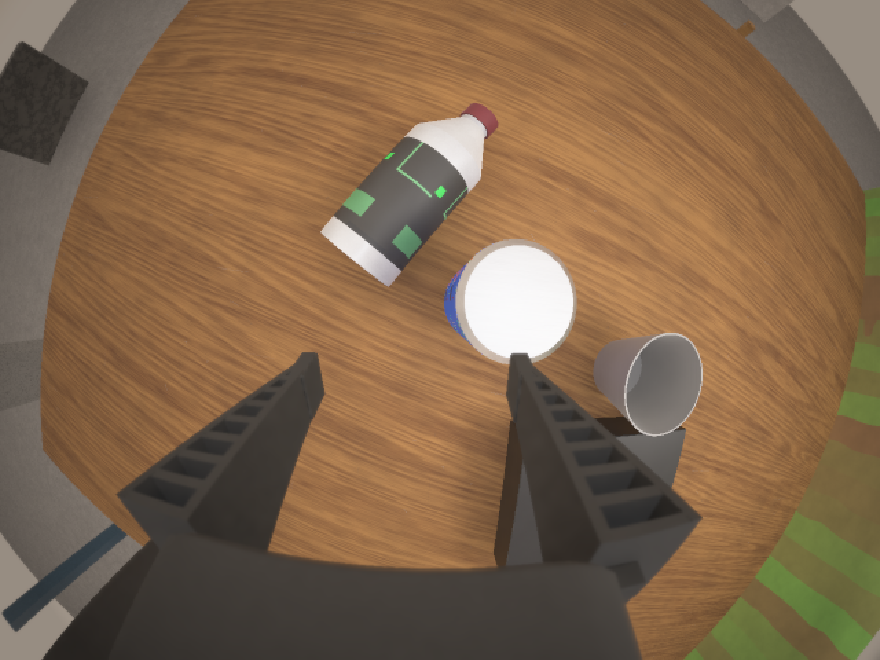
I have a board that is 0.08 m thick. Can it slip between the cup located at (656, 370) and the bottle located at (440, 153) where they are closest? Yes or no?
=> yes
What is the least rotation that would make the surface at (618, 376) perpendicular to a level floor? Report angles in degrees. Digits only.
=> 10
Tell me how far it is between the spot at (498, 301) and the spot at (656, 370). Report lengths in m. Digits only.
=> 0.21
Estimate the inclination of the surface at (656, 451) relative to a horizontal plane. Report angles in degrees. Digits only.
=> 0
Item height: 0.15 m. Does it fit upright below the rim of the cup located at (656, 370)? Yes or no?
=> no
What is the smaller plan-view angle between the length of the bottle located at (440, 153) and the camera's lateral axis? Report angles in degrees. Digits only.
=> 51
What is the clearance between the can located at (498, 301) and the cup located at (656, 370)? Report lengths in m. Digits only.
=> 0.07
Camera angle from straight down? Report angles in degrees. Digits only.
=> 5
